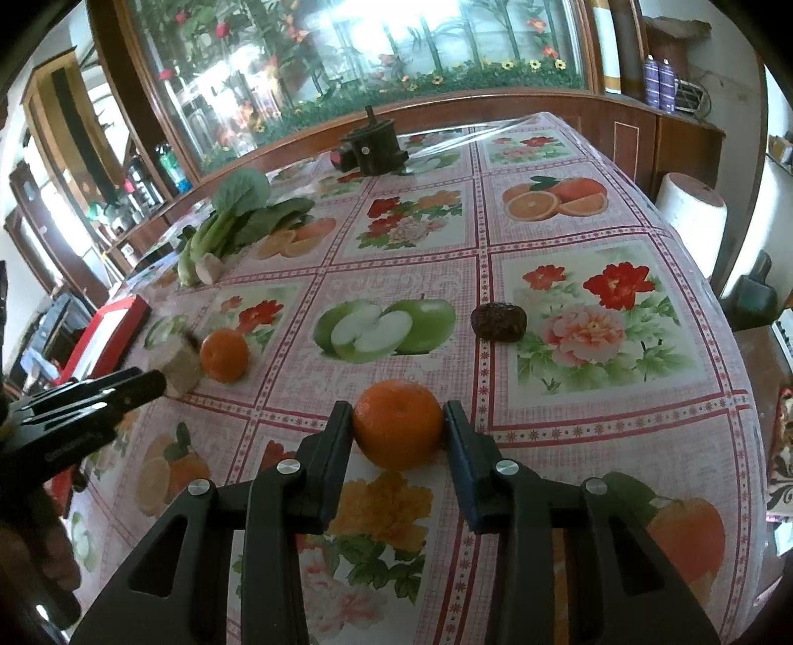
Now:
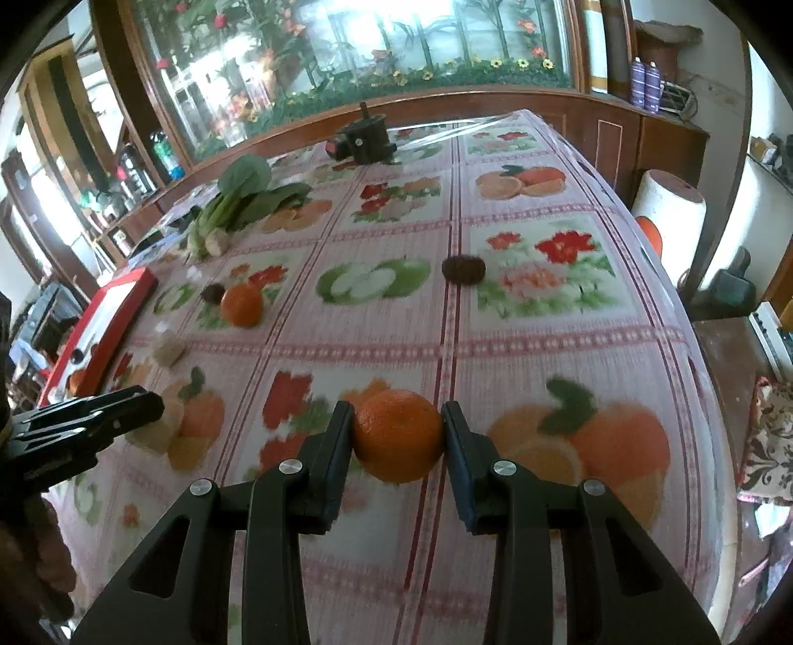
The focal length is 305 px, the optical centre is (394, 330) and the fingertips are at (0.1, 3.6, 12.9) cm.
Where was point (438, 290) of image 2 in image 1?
[466, 346]
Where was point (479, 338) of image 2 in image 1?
[519, 419]
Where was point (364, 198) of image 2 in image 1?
[372, 216]
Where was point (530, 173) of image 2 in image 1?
[564, 186]
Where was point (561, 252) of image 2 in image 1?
[616, 292]
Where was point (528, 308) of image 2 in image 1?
[581, 376]
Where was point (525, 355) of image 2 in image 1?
[577, 445]
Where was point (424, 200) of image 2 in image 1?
[443, 220]
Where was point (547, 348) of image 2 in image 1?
[604, 433]
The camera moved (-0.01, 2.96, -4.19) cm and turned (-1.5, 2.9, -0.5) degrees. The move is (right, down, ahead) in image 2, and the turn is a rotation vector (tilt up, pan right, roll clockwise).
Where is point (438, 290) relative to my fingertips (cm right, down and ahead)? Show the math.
Match in image 1: (466, 346)
Lens distortion: small
Corrected for the turn = (466, 346) rotated by (1.5, -2.9, 0.5) degrees = (450, 338)
Disparity in y = 338 - 290 = 48 px
Pixels from centre = 338 - 330 = 8 px
Depth = (focal length · move down - pixels from centre · move ahead) / disparity = (305 · 2.96 - 8 · (-4.19)) / 48 = (902.8 - (-33.52)) / 48 = 936.32 / 48 = 19.5 cm
Right of the camera = (x - centre x) · depth / focal length = (438 - 394) · 19.5 / 305 = 2.8 cm
Down from the camera = (y - centre y) · depth / focal length = (290 - 330) · 19.5 / 305 = -2.6 cm
Offset = (right, down, depth) - fingertips = (2.8, -2.6, 19.5) - (0.1, 3.6, 12.9) = (2.7, -6.2, 6.6) cm
Between the fingers? no
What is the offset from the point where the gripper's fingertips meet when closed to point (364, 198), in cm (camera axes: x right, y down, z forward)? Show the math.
Match in image 1: (372, 216)
Lens distortion: small
Corrected for the turn = (372, 216) rotated by (1.5, -2.9, 0.5) degrees = (357, 206)
Disparity in y = 206 - 198 = 8 px, too small to triangulate
Depth by eye ≈ 30.5 cm
Right of the camera ≈ -3.2 cm
Down from the camera ≈ -14.2 cm
Offset = (right, down, depth) - fingertips = (-3.2, -14.2, 30.5) - (0.1, 3.6, 12.9) = (-3.3, -17.8, 17.6) cm
Between the fingers? no
